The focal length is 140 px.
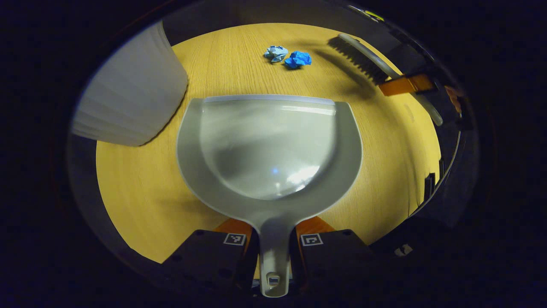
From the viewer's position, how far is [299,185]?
5.93 inches

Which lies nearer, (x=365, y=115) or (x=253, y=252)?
(x=253, y=252)

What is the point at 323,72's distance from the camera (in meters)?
0.20

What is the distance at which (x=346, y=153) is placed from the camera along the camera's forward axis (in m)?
0.14

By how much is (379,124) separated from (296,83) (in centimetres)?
17.4

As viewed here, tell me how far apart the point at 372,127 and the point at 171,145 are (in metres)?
0.33

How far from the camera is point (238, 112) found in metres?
0.16

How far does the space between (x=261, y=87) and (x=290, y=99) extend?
0.06m

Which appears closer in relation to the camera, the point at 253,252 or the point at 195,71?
the point at 253,252

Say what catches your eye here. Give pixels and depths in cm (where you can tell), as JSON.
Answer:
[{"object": "broom", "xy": [363, 60]}, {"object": "white ribbed garbage bin", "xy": [127, 99]}, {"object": "dustpan", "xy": [269, 145], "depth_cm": 15.8}]

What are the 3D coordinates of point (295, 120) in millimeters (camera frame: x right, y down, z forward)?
(28, -50, 161)

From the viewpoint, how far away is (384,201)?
0.579ft

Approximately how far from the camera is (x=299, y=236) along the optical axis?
7.7 cm

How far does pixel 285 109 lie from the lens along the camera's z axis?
0.16 meters

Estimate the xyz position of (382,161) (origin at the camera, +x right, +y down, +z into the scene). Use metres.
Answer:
(0.190, 0.011, 0.183)

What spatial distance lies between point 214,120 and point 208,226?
16.0 cm

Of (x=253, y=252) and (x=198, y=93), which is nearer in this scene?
(x=253, y=252)

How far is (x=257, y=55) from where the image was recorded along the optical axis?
19.1 centimetres
